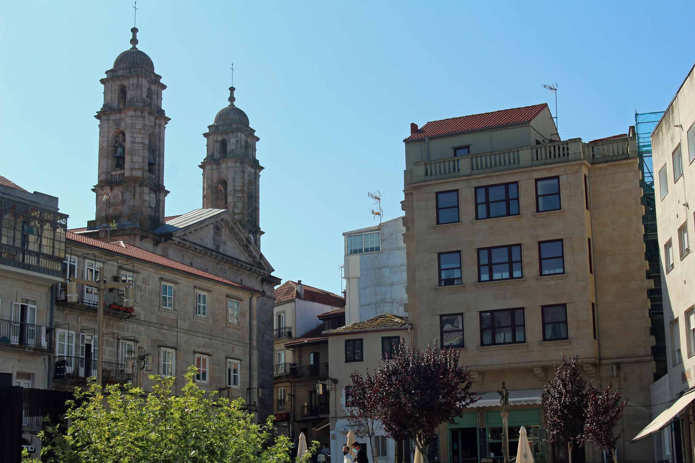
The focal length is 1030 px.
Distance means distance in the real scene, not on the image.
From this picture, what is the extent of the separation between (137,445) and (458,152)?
28.4 meters

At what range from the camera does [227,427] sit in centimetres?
2133

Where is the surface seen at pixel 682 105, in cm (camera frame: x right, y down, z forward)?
(1006, -377, 3084)

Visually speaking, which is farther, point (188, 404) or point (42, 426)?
point (42, 426)

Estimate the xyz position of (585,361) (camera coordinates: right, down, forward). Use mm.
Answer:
(9374, 5147, 40562)

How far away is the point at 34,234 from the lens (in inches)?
1665

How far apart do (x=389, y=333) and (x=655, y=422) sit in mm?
22380

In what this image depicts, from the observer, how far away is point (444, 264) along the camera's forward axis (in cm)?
4406

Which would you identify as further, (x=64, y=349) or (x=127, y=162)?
(x=127, y=162)

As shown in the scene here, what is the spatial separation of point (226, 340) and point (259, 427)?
3055 cm

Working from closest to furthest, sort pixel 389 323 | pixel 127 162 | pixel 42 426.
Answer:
pixel 42 426
pixel 389 323
pixel 127 162

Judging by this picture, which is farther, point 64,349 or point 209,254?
point 209,254

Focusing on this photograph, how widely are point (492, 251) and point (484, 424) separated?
7221 mm

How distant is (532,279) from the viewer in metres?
42.2

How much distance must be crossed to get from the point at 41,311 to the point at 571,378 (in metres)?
21.6

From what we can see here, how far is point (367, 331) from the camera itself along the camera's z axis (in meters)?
53.9

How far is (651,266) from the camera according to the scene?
44188 mm

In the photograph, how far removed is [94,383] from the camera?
893 inches

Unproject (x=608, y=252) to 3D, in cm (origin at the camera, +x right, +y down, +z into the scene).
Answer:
(1070, 84, 4225)

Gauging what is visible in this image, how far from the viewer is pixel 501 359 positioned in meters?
42.1

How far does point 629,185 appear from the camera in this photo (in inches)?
1672

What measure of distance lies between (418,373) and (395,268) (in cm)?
3746

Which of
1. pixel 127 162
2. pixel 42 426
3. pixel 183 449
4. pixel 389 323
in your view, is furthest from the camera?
pixel 127 162
